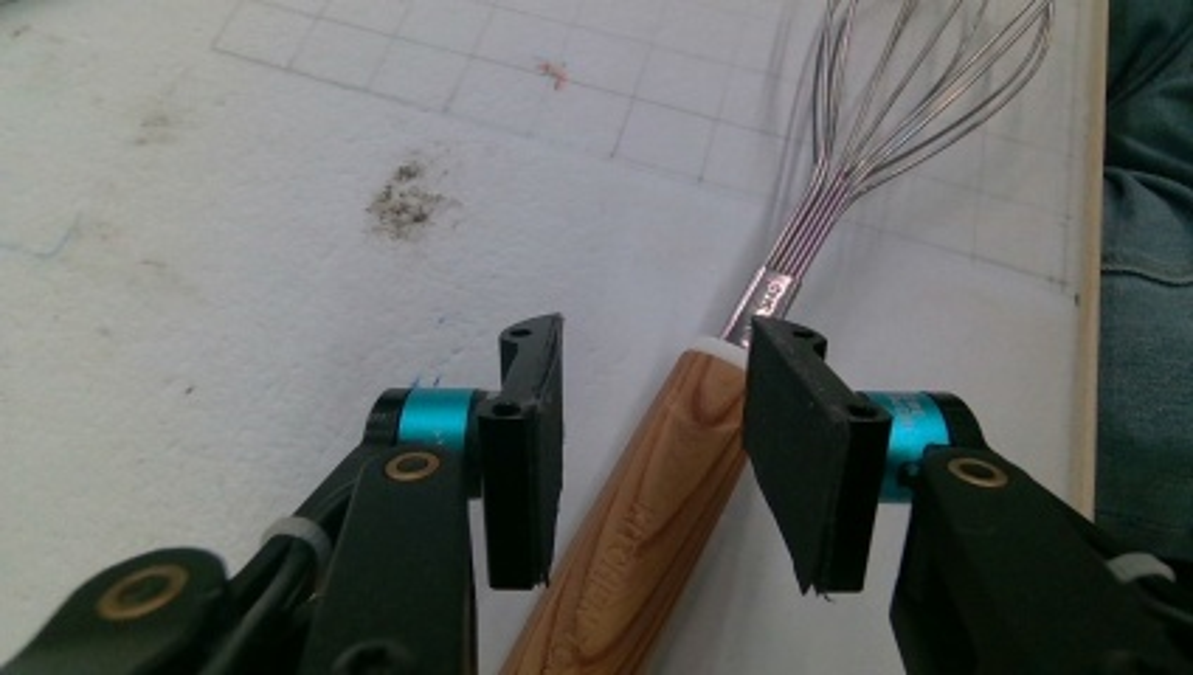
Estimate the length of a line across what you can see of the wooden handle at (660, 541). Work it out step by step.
Actual span ≈ 2.3 cm
Edges: (595, 505), (696, 561)
Span in the image = √((696 − 595)² + (561 − 505)²) = 115 px
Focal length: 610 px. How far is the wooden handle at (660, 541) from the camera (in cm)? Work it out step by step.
Distance = focal length × actual span ÷ span in the image = 610 × 2.3 ÷ 115 = 12.2 cm
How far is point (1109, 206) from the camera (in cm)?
25.7
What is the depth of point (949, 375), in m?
0.144
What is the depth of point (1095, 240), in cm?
15.8
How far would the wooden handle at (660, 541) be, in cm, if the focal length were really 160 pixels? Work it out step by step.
Distance = focal length × actual span ÷ span in the image = 160 × 2.3 ÷ 115 = 3.2 cm
